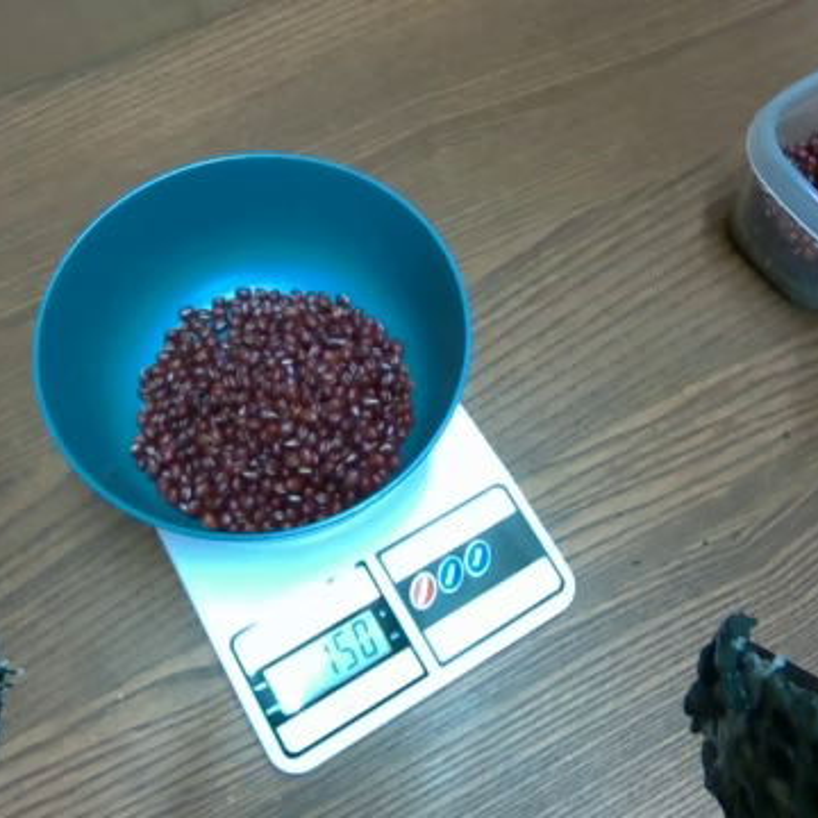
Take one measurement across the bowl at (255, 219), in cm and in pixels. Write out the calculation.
Actual span ≈ 16.7 cm
Edges: (35, 347), (471, 347)
Span in the image = 471 − 35 = 436 px
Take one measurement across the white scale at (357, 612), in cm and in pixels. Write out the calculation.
Actual span ≈ 15.1 cm
Edges: (220, 658), (527, 504)
Span in the image = √((527 − 220)² + (658 − 504)²) = 343 px
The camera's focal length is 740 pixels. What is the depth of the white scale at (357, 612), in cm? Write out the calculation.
Distance from the camera = focal length × actual span ÷ span in the image = 740 × 15.1 ÷ 343 = 32.6 cm
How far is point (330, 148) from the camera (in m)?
0.45
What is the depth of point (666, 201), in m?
0.44
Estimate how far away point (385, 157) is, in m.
0.45
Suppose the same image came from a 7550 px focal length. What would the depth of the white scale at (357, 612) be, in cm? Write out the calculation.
Distance from the camera = focal length × actual span ÷ span in the image = 7550 × 15.1 ÷ 343 = 332.4 cm
